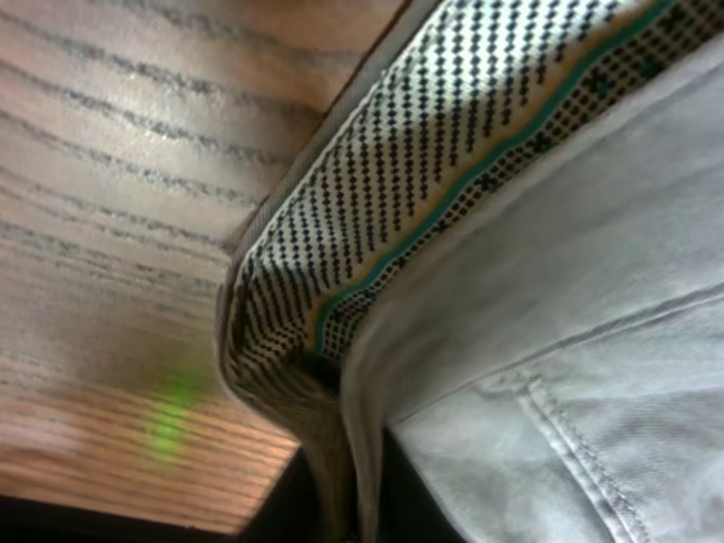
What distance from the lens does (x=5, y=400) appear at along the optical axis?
0.389 ft

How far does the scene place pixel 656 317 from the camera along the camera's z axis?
0.098 metres

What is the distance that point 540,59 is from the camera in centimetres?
6.5

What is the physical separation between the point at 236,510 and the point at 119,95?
0.154 meters

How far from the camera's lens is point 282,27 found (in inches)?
2.42

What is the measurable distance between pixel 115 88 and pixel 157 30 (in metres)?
0.011

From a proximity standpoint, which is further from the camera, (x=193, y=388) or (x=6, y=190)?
(x=193, y=388)

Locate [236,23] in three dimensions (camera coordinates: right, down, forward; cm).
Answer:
(-1.6, -3.1, 6.1)

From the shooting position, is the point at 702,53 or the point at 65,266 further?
the point at 65,266

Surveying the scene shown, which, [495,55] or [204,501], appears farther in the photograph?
[204,501]

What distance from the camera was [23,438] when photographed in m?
0.132

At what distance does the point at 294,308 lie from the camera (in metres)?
0.095

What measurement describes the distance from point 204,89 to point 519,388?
0.281 feet

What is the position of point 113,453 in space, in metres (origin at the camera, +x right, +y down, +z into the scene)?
(-0.072, 0.053, 0.140)

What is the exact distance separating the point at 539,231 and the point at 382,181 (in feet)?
0.094

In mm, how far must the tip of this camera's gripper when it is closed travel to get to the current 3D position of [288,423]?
13

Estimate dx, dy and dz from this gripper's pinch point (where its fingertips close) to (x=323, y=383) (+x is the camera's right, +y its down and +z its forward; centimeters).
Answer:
(-0.6, -1.0, 1.1)

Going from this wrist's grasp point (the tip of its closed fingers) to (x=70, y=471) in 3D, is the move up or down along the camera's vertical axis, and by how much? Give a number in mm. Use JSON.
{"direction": "down", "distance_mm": 27}

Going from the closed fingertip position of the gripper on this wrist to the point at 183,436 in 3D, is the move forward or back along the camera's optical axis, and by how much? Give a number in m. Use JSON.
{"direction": "forward", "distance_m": 0.039}

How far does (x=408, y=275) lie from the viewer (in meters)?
0.090

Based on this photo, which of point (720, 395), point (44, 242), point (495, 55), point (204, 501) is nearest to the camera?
point (495, 55)

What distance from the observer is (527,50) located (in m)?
0.064

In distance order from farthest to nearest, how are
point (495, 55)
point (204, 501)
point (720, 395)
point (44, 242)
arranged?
point (204, 501) > point (720, 395) > point (44, 242) > point (495, 55)

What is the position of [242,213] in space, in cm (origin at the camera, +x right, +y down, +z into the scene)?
(-2.0, -1.0, 8.1)

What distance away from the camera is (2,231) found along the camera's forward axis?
8.2 cm

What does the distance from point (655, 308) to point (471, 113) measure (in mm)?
58

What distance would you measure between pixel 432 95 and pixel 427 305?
40mm
